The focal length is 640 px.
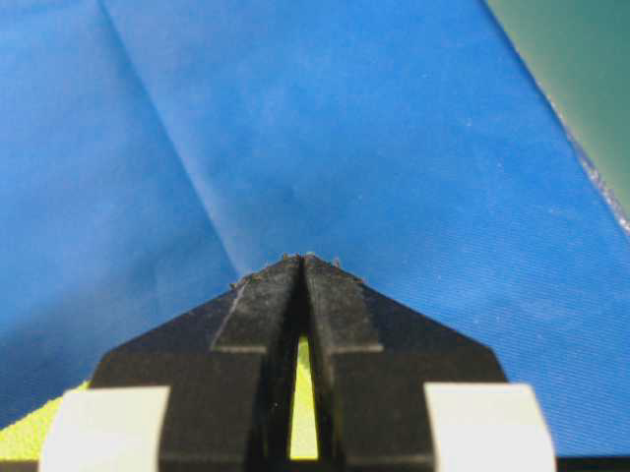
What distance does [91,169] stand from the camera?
0.28 meters

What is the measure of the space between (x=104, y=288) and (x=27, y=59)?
120 mm

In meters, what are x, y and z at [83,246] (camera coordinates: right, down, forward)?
(-0.097, 0.000, 0.274)

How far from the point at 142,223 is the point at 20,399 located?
3.38 inches

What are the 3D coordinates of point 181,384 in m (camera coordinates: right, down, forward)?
(-0.015, 0.016, 0.073)

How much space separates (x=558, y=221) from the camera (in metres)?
0.29

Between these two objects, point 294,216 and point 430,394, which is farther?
point 294,216

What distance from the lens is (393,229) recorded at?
11.08 inches

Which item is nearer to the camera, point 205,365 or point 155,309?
point 205,365

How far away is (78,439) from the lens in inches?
2.58

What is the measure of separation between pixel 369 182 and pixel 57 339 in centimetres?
14.8

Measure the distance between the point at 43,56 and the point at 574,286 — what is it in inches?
10.40

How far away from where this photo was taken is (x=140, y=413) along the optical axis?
0.07 m

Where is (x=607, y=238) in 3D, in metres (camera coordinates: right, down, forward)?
(0.133, -0.003, 0.286)

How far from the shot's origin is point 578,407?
0.858ft

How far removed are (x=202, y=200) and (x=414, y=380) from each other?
219 mm

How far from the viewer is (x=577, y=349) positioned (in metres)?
0.27

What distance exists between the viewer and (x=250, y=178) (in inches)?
11.30

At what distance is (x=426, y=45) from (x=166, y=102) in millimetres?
128

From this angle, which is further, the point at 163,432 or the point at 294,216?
the point at 294,216

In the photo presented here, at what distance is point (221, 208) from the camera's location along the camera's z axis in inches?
11.11
